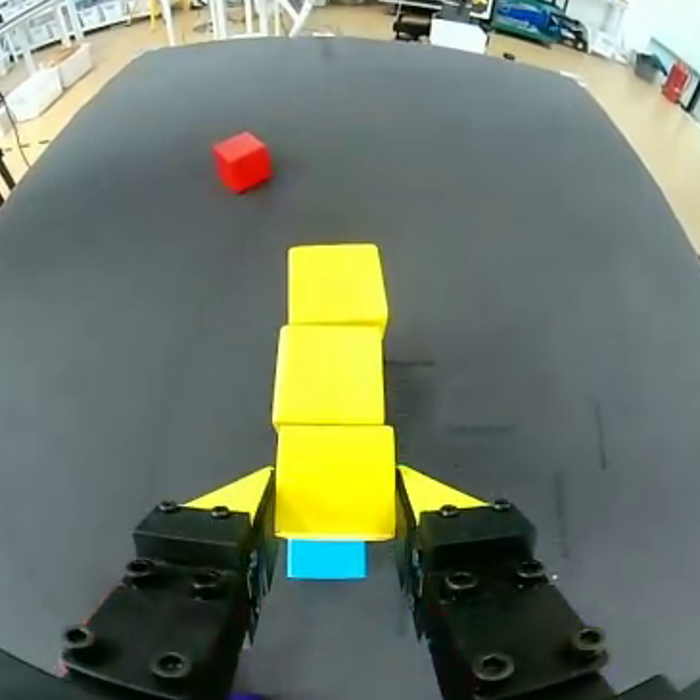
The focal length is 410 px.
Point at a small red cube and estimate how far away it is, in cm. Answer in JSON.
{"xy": [242, 158], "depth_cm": 25.9}
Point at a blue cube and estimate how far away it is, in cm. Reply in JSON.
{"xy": [309, 559], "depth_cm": 13.5}
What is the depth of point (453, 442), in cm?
19.1
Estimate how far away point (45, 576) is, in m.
0.135
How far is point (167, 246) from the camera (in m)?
0.250
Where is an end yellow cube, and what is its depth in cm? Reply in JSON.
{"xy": [334, 280], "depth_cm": 12.7}
